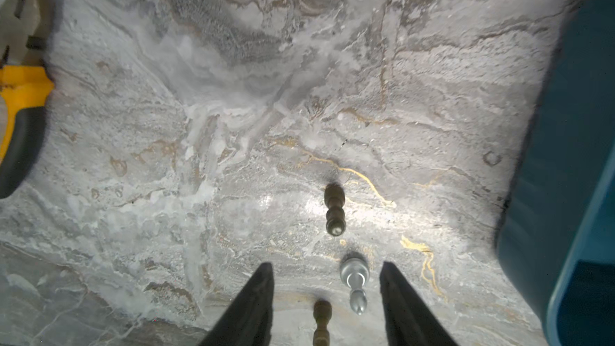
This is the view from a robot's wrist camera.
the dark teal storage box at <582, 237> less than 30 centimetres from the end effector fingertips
yes
